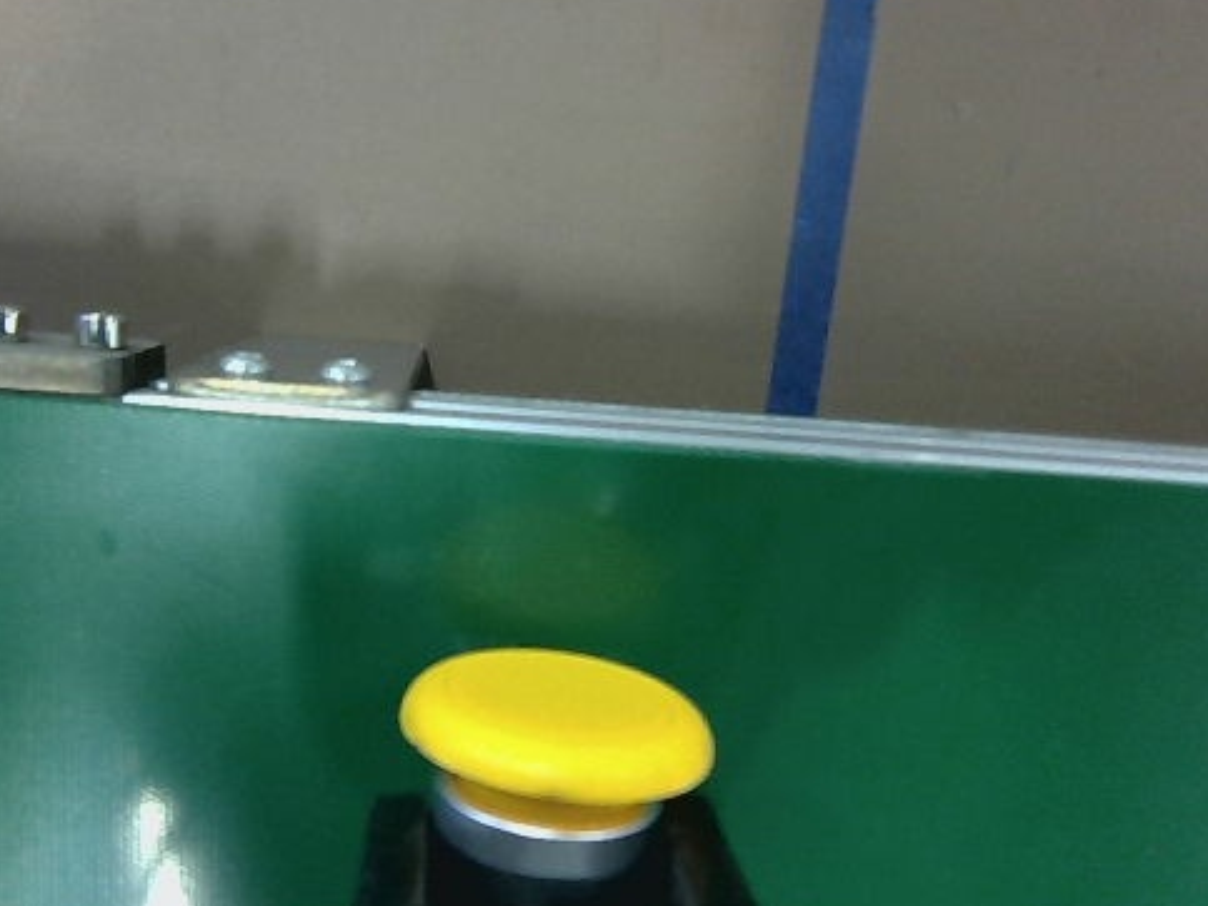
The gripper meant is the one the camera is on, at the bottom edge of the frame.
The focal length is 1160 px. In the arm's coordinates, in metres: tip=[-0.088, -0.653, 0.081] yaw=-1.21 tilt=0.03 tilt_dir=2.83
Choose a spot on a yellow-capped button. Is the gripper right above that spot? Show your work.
Yellow-capped button: at (556, 729)
Spot straight below the gripper: (556, 864)
Offset right in the image ≈ -0.001 m
Offset up in the image ≈ 0.027 m
Image right, in the arm's axes = (cos(yaw), sin(yaw)) = (cos(-1.21), sin(-1.21)) = (0.353, -0.936)
Image up, in the arm's axes = (-sin(yaw), cos(yaw)) = (0.936, 0.353)
Move = offset right × image right + offset up × image up = -0.001 × (0.353, -0.936) + 0.027 × (0.936, 0.353) = (0.025, 0.010) m
Goal = tip + move = (-0.088, -0.653) + (0.025, 0.010) = (-0.063, -0.643) m
Length of the move = √(0.025² + 0.010²) = 0.027 m
Lined up (within 0.02 m)? 0.027 ≥ 0.02, so no
